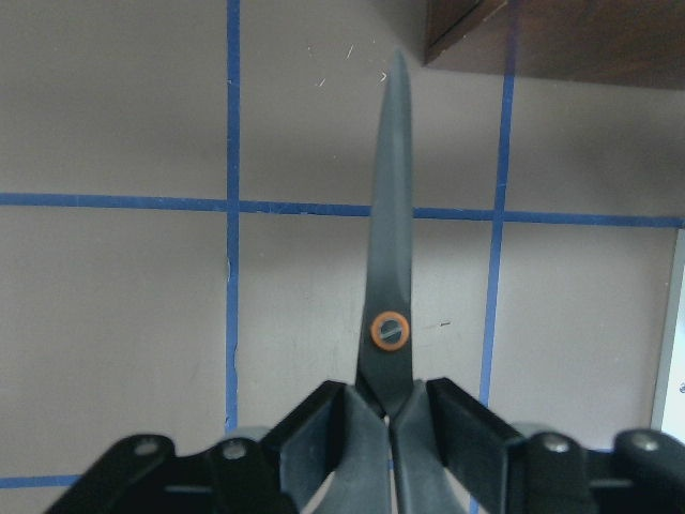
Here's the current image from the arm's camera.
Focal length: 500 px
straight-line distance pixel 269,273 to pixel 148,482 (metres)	0.346
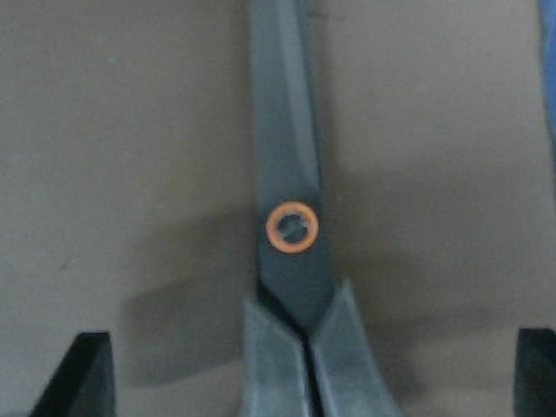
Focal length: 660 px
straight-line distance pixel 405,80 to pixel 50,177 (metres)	0.081
